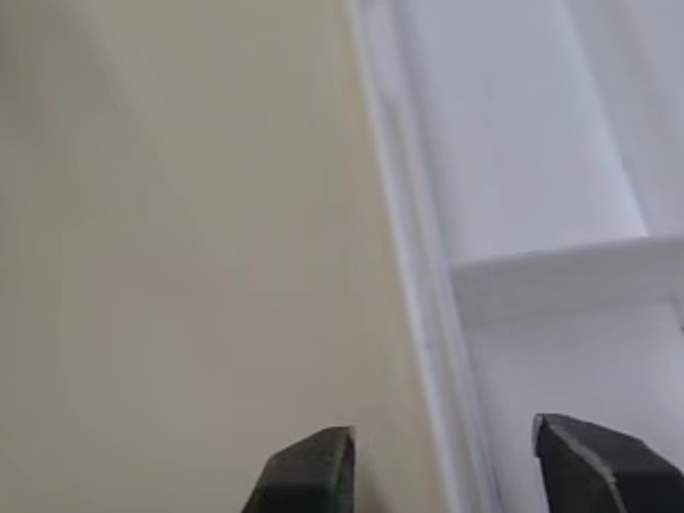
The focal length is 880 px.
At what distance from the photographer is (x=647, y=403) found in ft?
0.371

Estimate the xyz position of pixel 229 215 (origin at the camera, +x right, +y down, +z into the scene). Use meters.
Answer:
(-0.017, -0.006, 0.136)

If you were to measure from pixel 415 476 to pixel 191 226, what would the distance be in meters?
0.053

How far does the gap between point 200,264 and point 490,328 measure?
0.145 ft

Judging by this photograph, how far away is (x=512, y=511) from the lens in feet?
0.332

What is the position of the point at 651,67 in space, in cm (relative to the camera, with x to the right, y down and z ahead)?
(5.1, -3.1, 14.7)

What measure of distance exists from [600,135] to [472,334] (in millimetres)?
43

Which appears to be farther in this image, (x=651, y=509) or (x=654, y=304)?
(x=654, y=304)

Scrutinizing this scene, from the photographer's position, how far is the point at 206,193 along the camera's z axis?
13.8 centimetres

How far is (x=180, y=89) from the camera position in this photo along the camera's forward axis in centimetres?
15.0

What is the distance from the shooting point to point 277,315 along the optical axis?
126 millimetres

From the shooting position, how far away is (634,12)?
6.06 inches

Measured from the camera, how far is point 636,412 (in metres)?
0.112

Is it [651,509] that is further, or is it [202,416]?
[202,416]

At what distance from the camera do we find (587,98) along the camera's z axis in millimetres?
144

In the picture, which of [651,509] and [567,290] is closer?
[651,509]

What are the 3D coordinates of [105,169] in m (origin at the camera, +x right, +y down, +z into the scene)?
(-0.038, -0.014, 0.141)

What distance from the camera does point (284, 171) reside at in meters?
0.141

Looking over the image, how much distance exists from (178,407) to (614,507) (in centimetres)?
6.5

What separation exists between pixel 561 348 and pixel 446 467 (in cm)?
2.5
